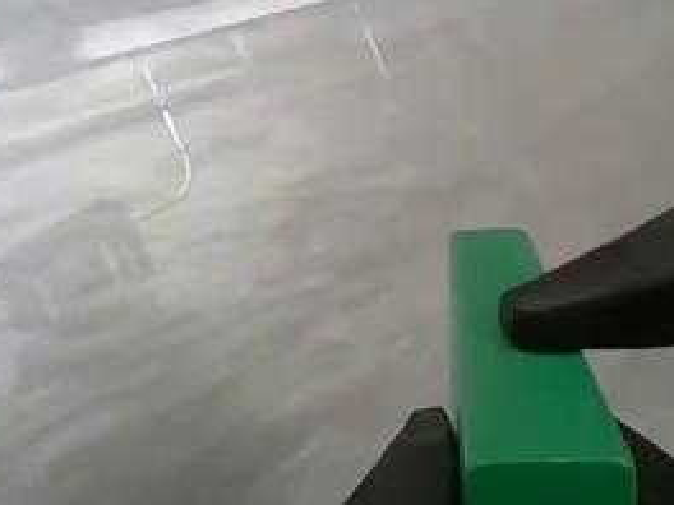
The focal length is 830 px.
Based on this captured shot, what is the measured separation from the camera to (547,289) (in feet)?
0.348

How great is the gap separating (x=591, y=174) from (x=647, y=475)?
219 mm

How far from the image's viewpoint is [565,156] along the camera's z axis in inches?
10.80

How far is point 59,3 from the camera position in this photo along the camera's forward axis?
0.566ft

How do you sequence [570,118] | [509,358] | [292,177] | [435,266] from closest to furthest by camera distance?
1. [509,358]
2. [292,177]
3. [435,266]
4. [570,118]

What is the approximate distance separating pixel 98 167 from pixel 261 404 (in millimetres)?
60

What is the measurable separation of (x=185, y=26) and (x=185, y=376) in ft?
0.253

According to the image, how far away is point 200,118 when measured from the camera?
187 mm

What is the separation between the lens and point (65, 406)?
156mm

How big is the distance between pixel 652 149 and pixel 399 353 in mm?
163

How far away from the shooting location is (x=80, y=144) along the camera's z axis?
0.169 m

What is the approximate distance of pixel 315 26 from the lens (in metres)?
0.214

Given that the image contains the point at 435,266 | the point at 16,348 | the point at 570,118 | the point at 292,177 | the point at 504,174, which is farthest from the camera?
the point at 570,118

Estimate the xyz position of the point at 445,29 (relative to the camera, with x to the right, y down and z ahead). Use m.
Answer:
(0.033, -0.066, 0.247)

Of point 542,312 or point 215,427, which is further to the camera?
point 215,427

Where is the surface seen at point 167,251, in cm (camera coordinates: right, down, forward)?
(-3.5, 0.0, 17.6)

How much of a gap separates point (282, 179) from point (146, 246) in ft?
0.129

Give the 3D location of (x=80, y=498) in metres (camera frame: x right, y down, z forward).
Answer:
(-0.047, 0.045, 0.154)

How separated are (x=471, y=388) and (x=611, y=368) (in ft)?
0.645

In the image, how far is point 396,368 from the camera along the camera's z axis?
209mm

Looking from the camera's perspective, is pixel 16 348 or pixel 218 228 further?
pixel 218 228

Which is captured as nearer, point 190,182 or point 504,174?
point 190,182

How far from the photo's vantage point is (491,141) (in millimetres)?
251
